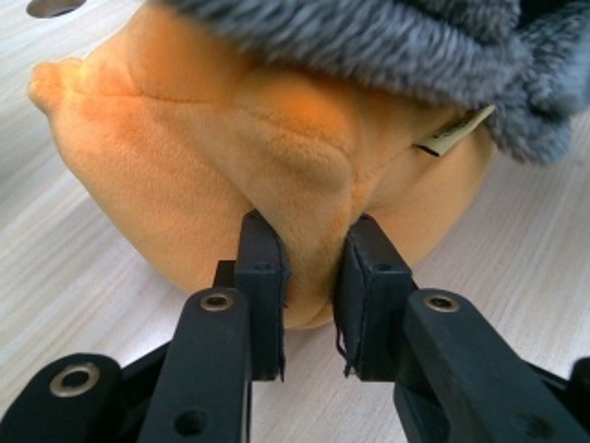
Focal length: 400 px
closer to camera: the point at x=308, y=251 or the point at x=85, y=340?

point at x=308, y=251

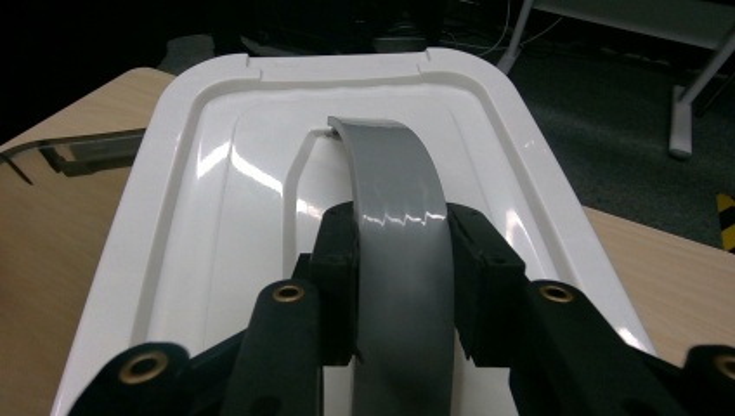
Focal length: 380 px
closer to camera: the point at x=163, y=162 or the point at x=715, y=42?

point at x=163, y=162

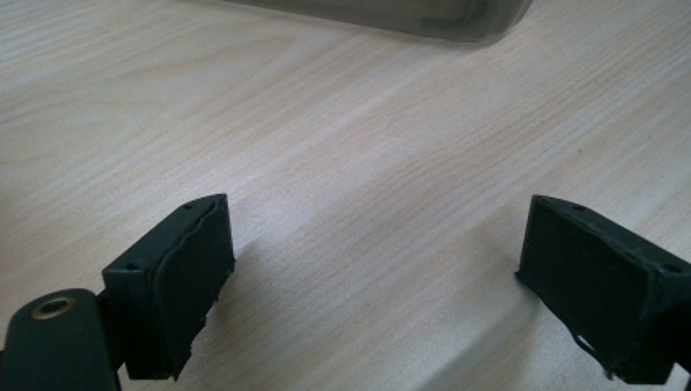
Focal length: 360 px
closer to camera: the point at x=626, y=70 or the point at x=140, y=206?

point at x=140, y=206

